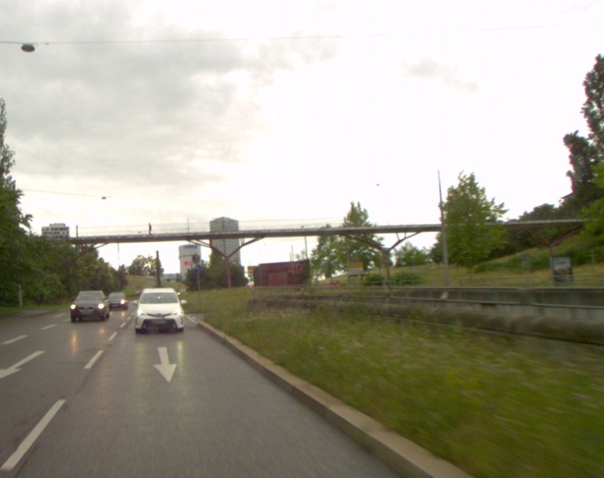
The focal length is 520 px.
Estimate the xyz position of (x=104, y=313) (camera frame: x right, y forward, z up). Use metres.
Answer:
(-10.06, 24.59, -3.70)

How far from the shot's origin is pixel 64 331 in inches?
739

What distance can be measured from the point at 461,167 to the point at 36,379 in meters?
54.4

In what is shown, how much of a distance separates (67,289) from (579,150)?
68.7m

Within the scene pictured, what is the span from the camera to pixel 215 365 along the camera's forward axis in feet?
32.9

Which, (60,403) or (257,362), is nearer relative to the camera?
(60,403)

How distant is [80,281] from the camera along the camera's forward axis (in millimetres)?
62463

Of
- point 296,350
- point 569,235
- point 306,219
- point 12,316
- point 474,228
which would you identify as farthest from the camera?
point 569,235

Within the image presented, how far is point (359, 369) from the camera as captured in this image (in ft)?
24.4

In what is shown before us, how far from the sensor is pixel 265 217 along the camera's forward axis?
65119 mm

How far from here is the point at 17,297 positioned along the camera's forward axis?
1669 inches

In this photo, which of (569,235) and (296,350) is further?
(569,235)

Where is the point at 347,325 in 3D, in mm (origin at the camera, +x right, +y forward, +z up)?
(845, 11650, -1867)

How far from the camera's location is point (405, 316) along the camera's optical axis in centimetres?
1202

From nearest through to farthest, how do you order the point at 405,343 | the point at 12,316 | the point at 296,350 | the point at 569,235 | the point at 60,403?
the point at 60,403 → the point at 405,343 → the point at 296,350 → the point at 12,316 → the point at 569,235

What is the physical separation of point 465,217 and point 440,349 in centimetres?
6441

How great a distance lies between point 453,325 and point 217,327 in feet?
27.1

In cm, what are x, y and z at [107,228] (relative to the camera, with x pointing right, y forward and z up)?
(-2401, 6045, 161)

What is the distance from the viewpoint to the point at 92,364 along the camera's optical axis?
10546 mm

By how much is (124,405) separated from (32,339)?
11.1 metres

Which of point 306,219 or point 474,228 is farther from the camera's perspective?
point 306,219

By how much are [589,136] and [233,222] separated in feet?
158

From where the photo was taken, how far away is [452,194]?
5911 centimetres
